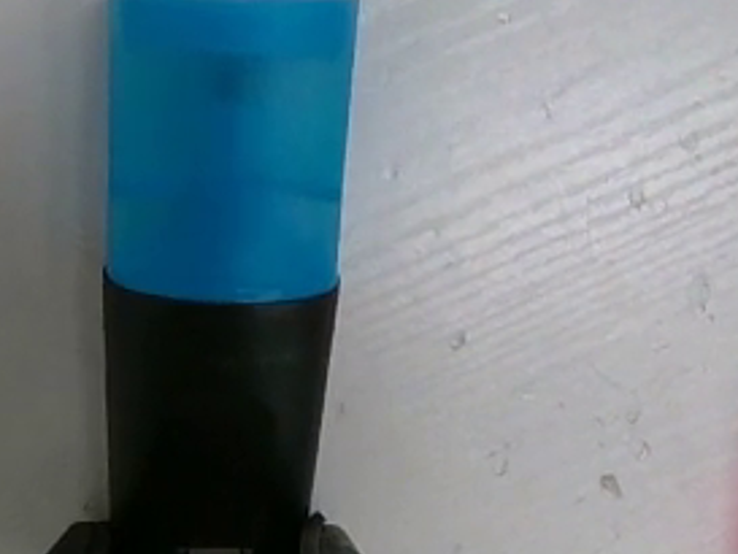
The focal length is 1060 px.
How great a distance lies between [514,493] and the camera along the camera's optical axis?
0.154 meters

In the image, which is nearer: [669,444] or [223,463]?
[223,463]

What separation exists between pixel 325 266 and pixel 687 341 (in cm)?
5.6

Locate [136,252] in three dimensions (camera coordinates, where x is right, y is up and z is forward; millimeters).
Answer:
(-26, 3, 118)

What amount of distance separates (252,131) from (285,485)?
4.6 centimetres

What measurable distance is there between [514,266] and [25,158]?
6.2cm

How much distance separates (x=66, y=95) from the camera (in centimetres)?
12.1

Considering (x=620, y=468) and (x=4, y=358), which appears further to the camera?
(x=620, y=468)

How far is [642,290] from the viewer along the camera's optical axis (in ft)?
0.476

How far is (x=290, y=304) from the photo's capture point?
0.398 feet

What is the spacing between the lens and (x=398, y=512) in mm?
151

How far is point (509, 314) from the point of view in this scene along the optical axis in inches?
5.61

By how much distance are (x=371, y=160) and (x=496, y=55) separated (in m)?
0.019

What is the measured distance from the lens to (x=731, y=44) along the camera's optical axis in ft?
0.442

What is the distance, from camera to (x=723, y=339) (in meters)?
0.151

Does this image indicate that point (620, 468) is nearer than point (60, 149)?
No

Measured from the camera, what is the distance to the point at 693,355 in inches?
5.93

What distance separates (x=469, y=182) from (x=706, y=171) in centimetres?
3.1

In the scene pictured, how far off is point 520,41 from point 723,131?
0.096 ft

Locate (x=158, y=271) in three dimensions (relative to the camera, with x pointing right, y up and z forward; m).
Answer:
(-0.024, 0.000, 0.118)

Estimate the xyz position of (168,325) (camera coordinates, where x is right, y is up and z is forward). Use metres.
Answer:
(-0.023, -0.006, 0.119)
